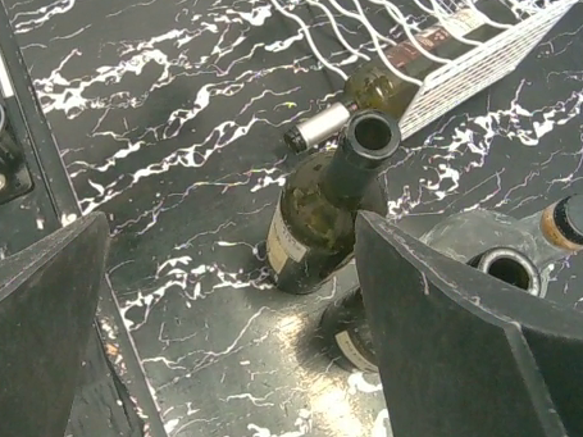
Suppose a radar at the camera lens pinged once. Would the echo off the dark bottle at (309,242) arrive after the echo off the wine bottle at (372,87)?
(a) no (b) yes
a
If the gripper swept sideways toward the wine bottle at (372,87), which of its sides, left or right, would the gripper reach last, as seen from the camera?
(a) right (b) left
a
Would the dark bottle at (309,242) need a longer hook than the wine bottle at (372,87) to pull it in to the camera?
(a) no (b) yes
a
